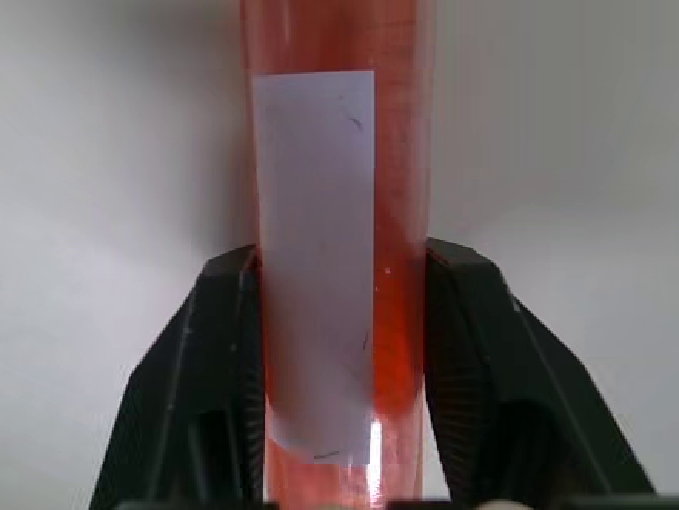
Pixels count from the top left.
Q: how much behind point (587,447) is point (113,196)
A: Relative to point (587,447), point (113,196) is further back by 3.1 cm.
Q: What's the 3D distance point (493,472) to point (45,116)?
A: The estimated distance from point (45,116) to point (493,472) is 8.2 cm.
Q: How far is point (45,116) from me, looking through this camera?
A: The distance from the camera to point (45,116) is 9.2 cm.
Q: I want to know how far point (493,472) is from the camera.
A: From the viewpoint of this photo, point (493,472) is 7.3 cm away.
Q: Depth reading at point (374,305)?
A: The estimated depth of point (374,305) from the camera is 8.5 cm.
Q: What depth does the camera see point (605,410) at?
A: The z-distance from the camera to point (605,410) is 6.8 cm.
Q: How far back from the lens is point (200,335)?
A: The picture puts point (200,335) at a depth of 7.4 cm.
